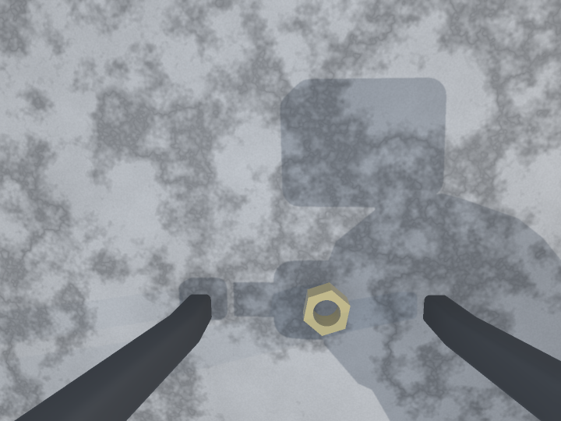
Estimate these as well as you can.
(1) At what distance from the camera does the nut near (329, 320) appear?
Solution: 12.0 cm.
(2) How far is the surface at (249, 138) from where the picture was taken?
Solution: 11.8 cm.
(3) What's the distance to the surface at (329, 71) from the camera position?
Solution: 11.3 cm.
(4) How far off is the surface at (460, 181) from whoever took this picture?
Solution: 11.6 cm.
